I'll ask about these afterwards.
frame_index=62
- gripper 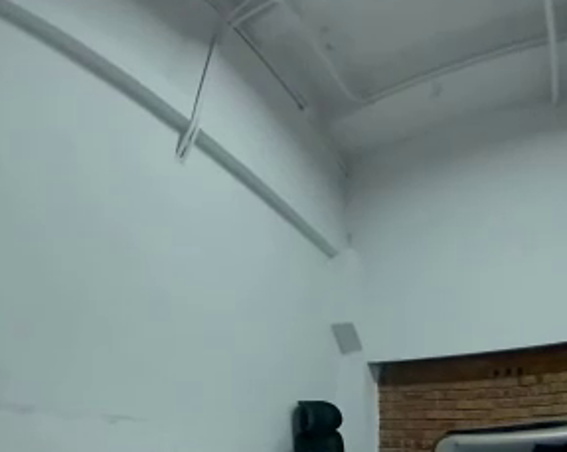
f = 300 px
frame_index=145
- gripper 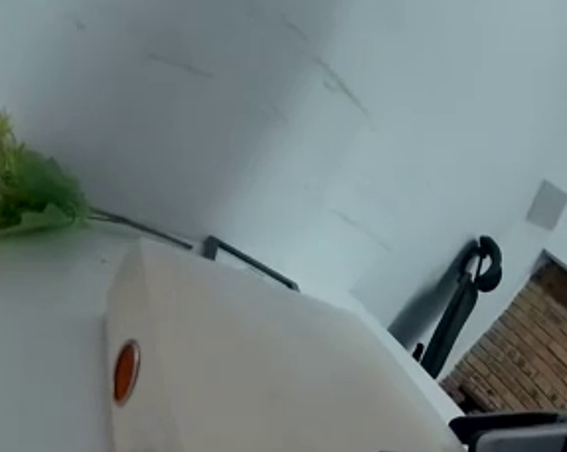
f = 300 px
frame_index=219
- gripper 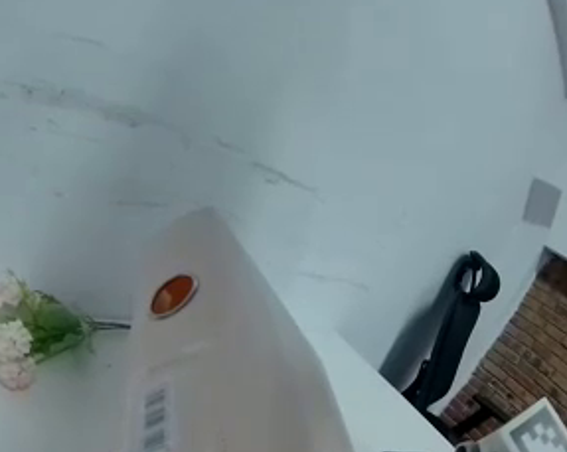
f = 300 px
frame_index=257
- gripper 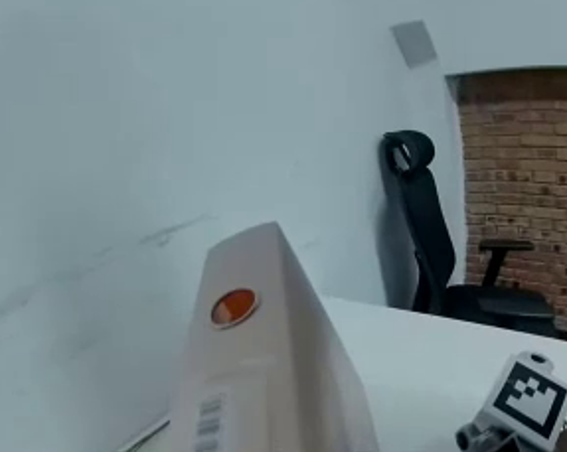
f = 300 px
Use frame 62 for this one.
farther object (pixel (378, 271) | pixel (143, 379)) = Pixel (378, 271).
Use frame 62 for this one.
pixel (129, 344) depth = 0.73 metres.
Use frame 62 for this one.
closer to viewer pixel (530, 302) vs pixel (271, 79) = Pixel (530, 302).
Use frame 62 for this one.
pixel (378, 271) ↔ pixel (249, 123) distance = 1.25 metres.
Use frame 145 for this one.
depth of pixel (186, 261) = 0.15 metres.
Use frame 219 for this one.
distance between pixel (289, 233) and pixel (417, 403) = 0.83 metres.
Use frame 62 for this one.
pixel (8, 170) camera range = 0.62 metres.
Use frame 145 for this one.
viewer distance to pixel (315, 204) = 0.51 metres.
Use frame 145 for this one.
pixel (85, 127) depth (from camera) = 0.28 metres.
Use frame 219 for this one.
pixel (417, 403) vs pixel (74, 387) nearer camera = Pixel (74, 387).
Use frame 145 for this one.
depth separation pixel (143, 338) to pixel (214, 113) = 0.25 metres.
